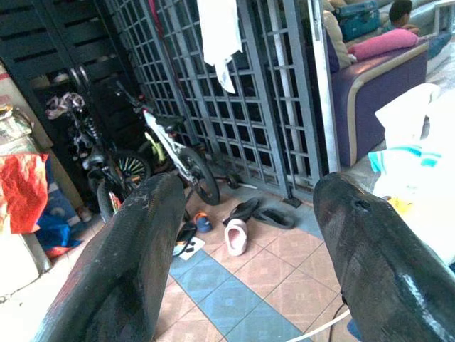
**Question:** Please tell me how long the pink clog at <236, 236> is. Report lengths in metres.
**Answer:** 0.167

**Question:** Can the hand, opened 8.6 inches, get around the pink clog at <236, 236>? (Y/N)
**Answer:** Y

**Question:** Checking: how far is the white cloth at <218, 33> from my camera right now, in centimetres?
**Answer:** 121.9

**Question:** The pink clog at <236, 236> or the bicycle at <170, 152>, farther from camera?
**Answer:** bicycle

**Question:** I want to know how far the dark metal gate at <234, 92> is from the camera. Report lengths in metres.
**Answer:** 1.450

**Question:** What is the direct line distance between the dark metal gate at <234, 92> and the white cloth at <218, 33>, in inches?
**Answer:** 12.2

